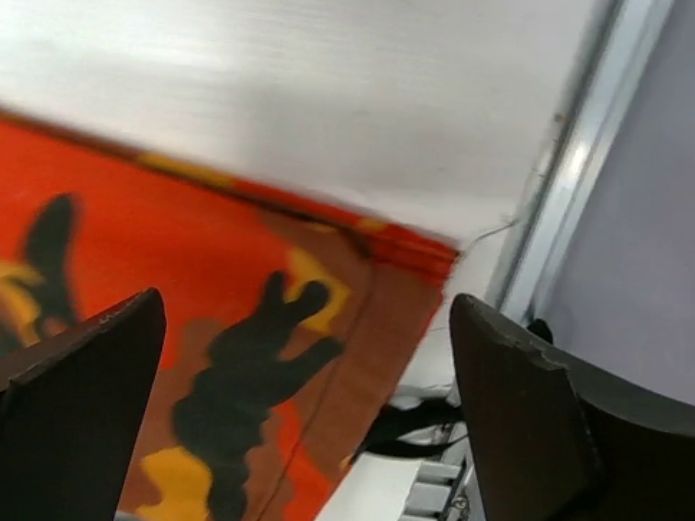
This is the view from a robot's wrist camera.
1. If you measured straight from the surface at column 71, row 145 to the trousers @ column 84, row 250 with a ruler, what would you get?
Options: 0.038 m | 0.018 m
0.038 m
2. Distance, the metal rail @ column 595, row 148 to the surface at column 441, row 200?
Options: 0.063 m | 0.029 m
0.063 m
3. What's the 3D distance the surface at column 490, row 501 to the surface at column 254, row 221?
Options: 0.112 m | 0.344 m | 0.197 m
0.112 m
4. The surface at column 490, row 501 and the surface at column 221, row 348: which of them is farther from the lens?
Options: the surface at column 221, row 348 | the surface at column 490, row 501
the surface at column 221, row 348
